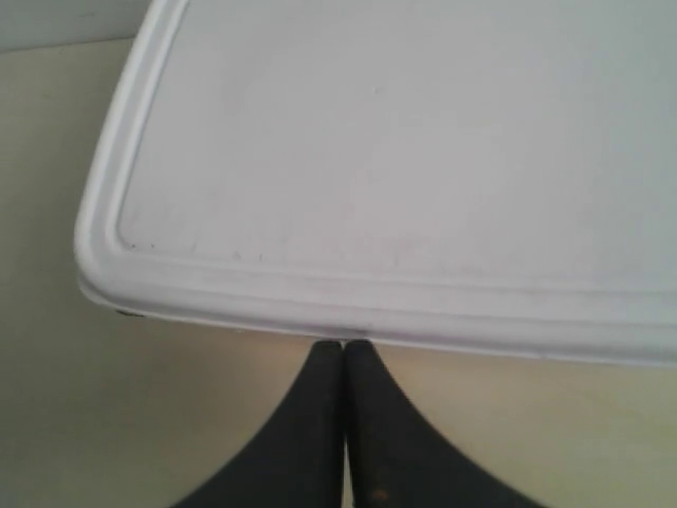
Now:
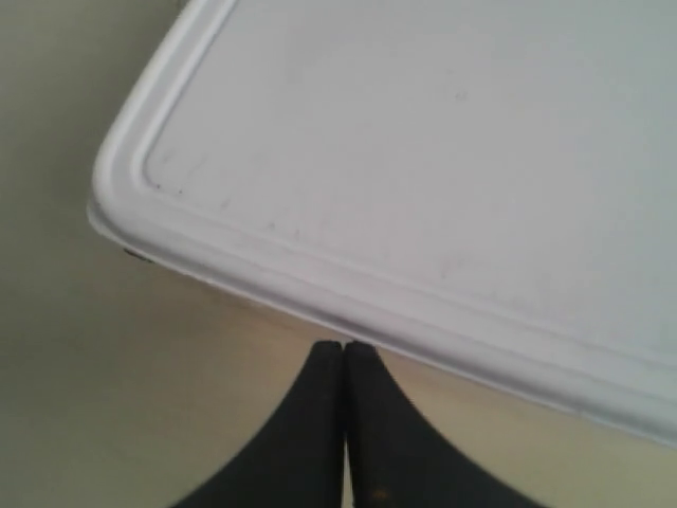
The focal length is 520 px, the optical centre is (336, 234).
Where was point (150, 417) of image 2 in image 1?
[197, 432]
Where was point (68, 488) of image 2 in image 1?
out of view
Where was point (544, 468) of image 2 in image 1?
[562, 389]
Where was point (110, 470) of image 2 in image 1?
[173, 488]
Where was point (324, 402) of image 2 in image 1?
on the gripper
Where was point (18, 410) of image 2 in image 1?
[81, 455]
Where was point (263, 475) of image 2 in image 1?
on the gripper
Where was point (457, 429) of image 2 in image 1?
[474, 373]
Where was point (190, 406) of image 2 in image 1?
[230, 414]
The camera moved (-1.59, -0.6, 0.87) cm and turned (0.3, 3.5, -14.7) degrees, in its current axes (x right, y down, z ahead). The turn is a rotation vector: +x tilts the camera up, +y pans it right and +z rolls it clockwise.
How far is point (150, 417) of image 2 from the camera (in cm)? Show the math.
Match in image 1: (197, 432)
Lens distortion: small
Corrected for the turn = (197, 432) rotated by (-0.3, -3.5, 14.7) degrees = (115, 392)
Shift in x = 115 - 150 = -35 px
Pixels from centre = 115 - 336 = -221 px
Depth = (focal length · move right - pixels from centre · move ahead) / shift = (520 · (-1.59) - (-221) · 0.87) / (-35) = (-826.8 - (-192.27)) / (-35) = -634.53 / (-35) = 18.1 cm
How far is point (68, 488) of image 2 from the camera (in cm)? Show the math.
Match in image 1: out of view, so can't triangulate
Estimated depth ≈ 17.5 cm
